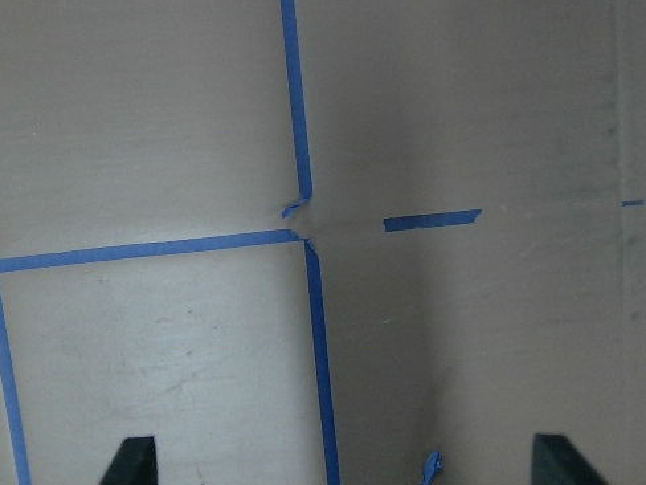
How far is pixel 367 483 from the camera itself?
0.501 m

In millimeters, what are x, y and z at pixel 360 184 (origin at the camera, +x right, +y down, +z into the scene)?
(28, -43, 461)

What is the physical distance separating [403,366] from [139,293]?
8.33 inches

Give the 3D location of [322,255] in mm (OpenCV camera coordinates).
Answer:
(-1, 9, 468)

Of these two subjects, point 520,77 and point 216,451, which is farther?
point 216,451

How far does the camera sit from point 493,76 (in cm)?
45.4

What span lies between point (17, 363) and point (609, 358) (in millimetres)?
462

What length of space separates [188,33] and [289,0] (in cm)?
7.7

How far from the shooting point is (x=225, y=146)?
0.450 m

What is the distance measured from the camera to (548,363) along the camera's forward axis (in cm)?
49.4

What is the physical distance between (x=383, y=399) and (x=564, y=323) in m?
0.154

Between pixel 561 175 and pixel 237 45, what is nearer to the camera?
pixel 237 45

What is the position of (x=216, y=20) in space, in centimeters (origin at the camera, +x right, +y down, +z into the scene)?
(-7.7, -16.0, 43.5)

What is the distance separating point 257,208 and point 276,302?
0.243 ft

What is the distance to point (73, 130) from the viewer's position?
441 millimetres

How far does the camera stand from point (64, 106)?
43.8cm

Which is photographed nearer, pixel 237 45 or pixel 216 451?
pixel 237 45

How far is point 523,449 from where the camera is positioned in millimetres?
505

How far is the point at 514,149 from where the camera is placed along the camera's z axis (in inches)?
18.28

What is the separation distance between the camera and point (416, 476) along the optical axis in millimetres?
503

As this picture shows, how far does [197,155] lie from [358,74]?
13.3cm
